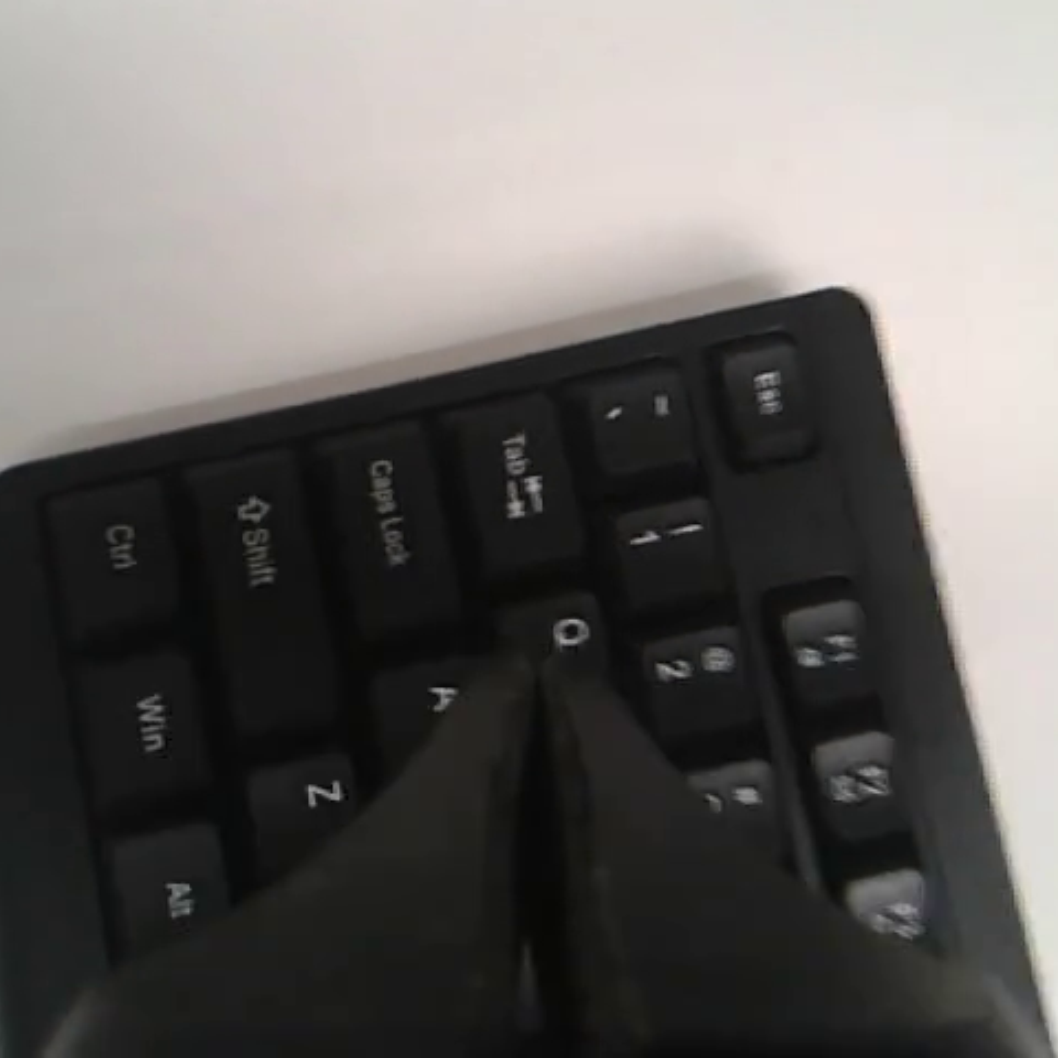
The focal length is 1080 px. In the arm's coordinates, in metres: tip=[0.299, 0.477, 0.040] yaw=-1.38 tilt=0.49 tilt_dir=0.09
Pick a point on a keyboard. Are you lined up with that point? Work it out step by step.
Keyboard: pixel (228, 618)
Spot straight below the gripper: (511, 746)
Offset right in the picture ≈ -0.040 m
Offset up in the picture ≈ 0.018 m
Picture right, in the arm's axes = (cos(yaw), sin(yaw)) = (cos(-1.38), sin(-1.38)) = (0.190, -0.982)
Picture up, in the arm's axes = (-sin(yaw), cos(yaw)) = (0.982, 0.190)
Move = offset right × picture right + offset up × picture up = -0.040 × (0.190, -0.982) + 0.018 × (0.982, 0.190) = (0.010, 0.043) m
Target = tip + move = (0.299, 0.477) + (0.010, 0.043) = (0.309, 0.520) m
Distance to move = √(0.010² + 0.043²) = 0.044 m
Lined up (within 0.02 m)? 0.044 ≥ 0.02, so no
